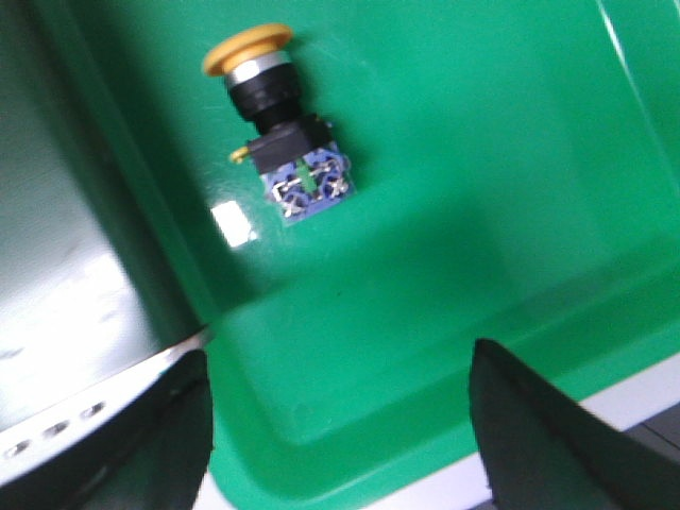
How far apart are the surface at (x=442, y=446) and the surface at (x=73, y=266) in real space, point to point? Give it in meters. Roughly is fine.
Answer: 0.16 m
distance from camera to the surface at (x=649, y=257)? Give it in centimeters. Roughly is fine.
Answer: 25 cm
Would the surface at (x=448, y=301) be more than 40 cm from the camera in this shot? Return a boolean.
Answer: False
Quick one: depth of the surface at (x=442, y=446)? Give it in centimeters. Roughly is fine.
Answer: 22 cm
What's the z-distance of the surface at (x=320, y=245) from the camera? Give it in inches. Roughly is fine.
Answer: 9 in
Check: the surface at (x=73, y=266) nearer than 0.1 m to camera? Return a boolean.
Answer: False
